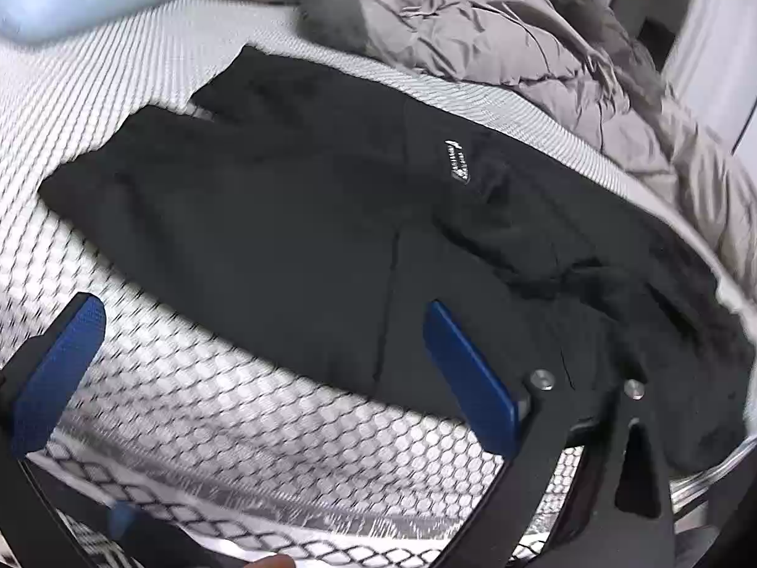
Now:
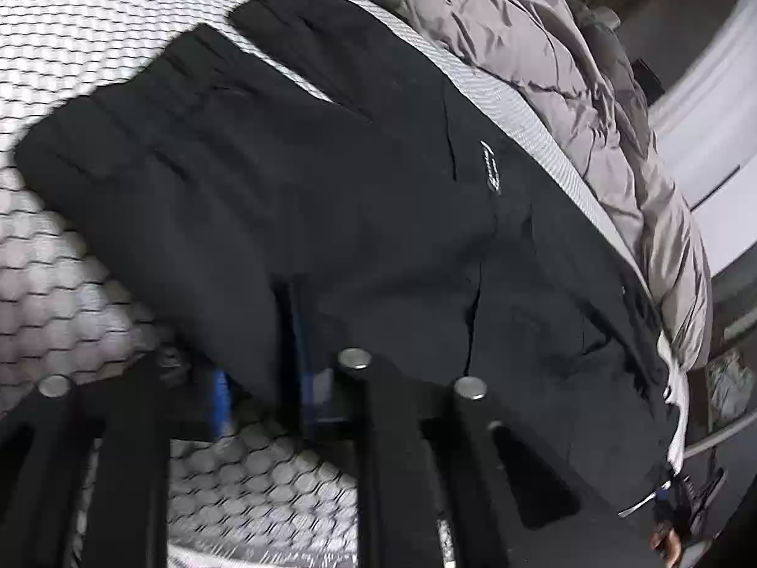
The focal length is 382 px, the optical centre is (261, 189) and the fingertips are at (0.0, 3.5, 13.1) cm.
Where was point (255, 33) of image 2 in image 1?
[215, 106]
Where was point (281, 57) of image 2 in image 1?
[233, 119]
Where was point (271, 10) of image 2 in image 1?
[226, 85]
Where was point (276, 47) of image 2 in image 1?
[229, 113]
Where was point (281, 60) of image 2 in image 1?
[233, 121]
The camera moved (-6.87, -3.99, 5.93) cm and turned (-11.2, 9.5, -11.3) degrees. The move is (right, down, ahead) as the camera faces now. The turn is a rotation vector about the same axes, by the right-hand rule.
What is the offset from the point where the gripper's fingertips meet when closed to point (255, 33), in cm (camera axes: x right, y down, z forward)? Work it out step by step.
In image 1: (215, 106)
Lens distortion: small
Without the rotation = (215, 106) rotated by (11.2, -9.5, 11.3) degrees = (171, 4)
Shift in x = 171 - 255 = -84 px
Pixels from centre = 171 - 261 = -90 px
Depth = (focal length * move right - pixels from centre * move ahead) / shift = (382 * (-6.87) - (-90) * 5.93) / (-84) = (-2624.34 - (-533.7)) / (-84) = -2090.64 / (-84) = 24.9 cm
Right of the camera: about -0.4 cm
Down from the camera: about -10.9 cm
From the fingertips = (right, down, depth) - fingertips = (-0.4, -10.9, 24.9) - (0.0, 3.5, 13.1) = (-0.4, -14.4, 11.8) cm
Would the fingertips close on that exact spot? no
